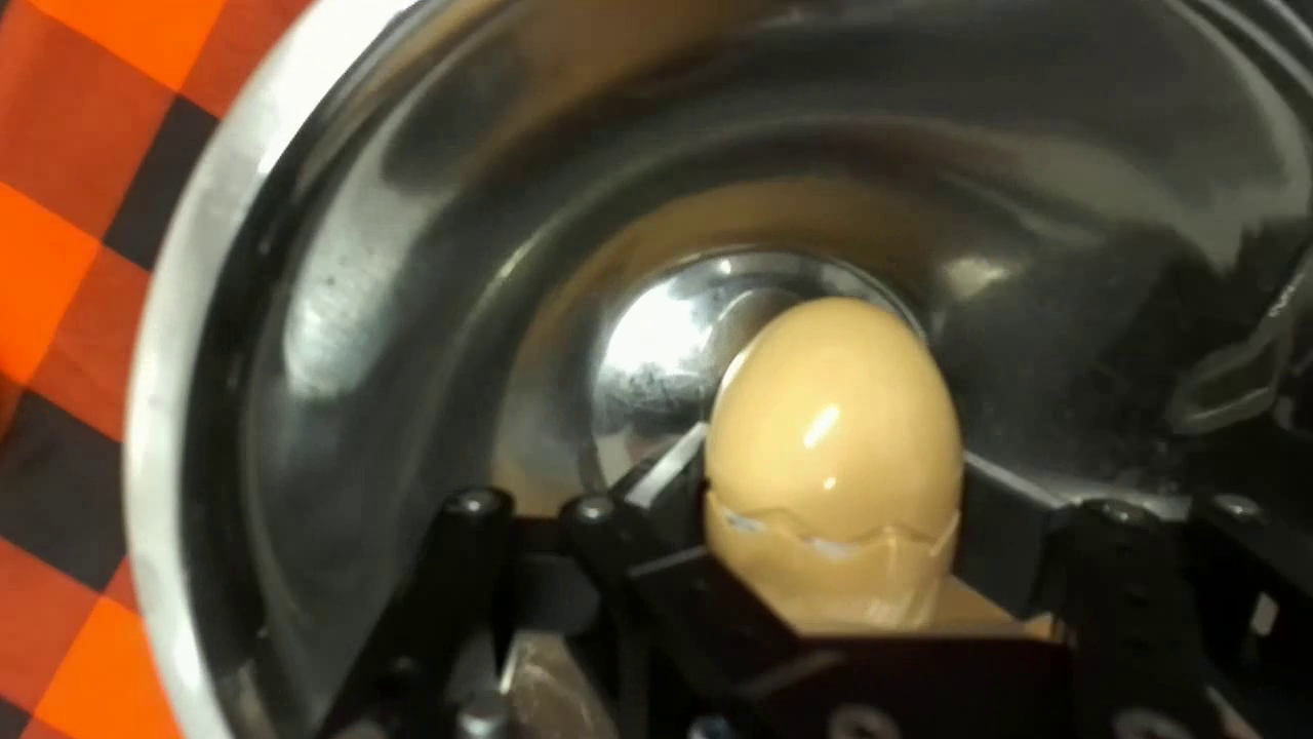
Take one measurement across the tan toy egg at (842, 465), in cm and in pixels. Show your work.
Actual size ≈ 4.8 cm
Edge pixels: (704, 465), (963, 465)
Size in pixels = 963 - 704 = 259 px
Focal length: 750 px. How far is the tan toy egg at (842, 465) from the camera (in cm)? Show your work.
Depth = focal length * actual size / size in pixels = 750 * 4.8 / 259 = 13.9 cm
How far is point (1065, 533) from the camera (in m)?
0.122
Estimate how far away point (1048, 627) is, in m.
0.135
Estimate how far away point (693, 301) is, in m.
0.178
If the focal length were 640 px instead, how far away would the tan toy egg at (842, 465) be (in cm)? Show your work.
Depth = focal length * actual size / size in pixels = 640 * 4.8 / 259 = 11.9 cm
